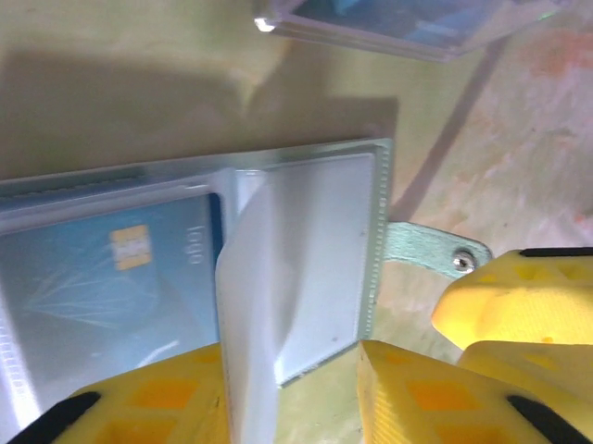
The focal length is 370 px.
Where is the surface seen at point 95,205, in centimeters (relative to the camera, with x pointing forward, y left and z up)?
(8.4, 4.6, 0.4)

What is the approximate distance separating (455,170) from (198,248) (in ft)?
0.53

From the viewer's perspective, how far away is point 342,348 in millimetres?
172

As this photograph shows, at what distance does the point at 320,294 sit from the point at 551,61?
9.22 inches

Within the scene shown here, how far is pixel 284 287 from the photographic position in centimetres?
13.5

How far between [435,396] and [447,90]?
0.15 m

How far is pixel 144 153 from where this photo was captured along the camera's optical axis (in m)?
0.10

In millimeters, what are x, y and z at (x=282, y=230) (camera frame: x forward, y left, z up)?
(126, 5, -3)

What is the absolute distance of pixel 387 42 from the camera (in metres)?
0.14

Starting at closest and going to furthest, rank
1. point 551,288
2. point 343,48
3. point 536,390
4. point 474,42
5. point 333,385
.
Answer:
point 536,390
point 551,288
point 343,48
point 474,42
point 333,385

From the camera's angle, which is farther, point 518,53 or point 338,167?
point 518,53

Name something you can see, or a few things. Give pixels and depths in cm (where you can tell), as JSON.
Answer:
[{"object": "blue card", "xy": [102, 277], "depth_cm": 8.9}, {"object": "clear sleeve leaf", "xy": [248, 342]}]

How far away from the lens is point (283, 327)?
14.1cm

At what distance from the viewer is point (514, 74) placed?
0.710ft

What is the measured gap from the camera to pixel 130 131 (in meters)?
0.09

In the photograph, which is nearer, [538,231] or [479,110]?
[479,110]

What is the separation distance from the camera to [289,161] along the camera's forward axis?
0.12 meters
